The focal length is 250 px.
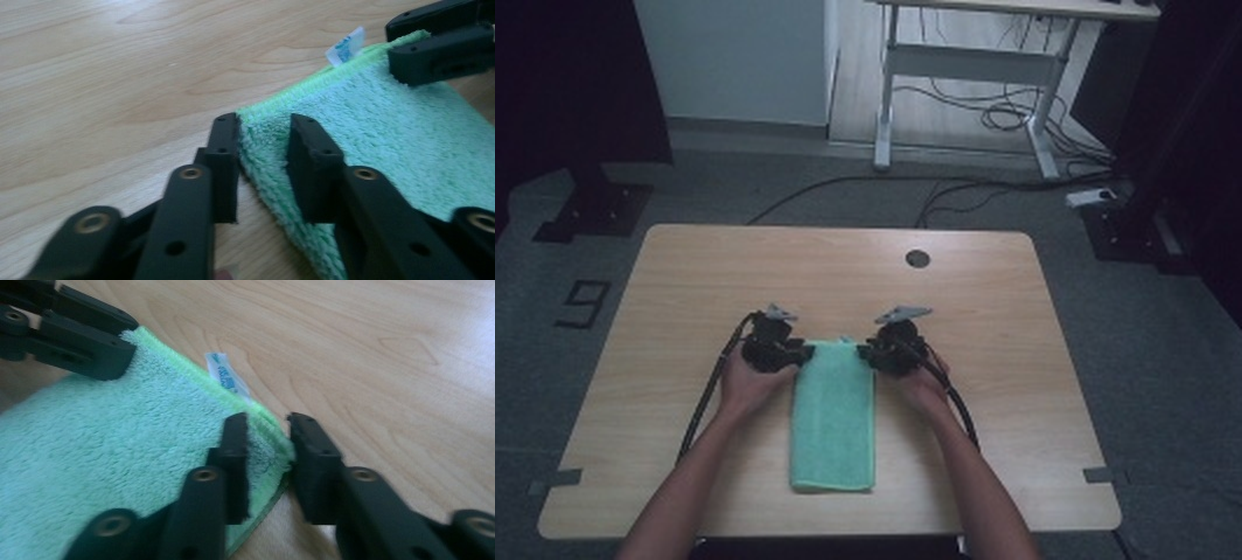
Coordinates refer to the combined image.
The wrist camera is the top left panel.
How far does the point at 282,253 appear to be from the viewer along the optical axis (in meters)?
0.097

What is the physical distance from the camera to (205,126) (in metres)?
0.114

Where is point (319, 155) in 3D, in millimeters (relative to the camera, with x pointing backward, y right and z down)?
(-73, 21, 5)

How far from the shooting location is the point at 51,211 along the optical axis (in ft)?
0.296

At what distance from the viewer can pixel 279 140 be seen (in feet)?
0.337

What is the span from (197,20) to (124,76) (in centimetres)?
5.2

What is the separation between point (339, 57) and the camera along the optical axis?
4.85 inches

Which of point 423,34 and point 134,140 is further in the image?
point 423,34

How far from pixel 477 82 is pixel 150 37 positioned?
7.72 inches

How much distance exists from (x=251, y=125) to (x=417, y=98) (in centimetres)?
8.7

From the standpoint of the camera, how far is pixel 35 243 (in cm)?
8.6

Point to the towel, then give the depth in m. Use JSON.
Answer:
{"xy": [397, 121], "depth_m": 0.115}

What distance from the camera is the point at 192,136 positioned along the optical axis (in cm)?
11.1

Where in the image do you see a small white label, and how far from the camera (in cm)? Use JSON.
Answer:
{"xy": [344, 47], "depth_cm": 12.1}

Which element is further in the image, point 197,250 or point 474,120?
point 474,120

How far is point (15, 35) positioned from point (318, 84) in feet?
0.467

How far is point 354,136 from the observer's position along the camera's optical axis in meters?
0.109

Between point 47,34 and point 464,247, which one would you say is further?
point 47,34

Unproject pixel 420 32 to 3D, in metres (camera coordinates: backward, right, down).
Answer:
(-0.137, 0.095, -0.058)
